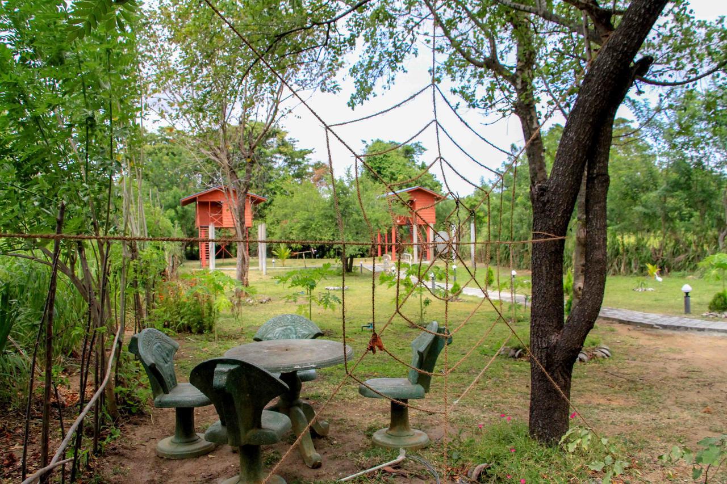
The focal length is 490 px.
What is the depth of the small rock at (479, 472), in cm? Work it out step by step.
Edge pixels: (487, 463), (471, 481)
Actual size ≈ 14.1 cm
Size in the image = √((487 - 471)² + (481 - 463)²) = 24 px
Depth = focal length × actual size / size in the image = 490 × 14.1 / 24 = 287.9 cm
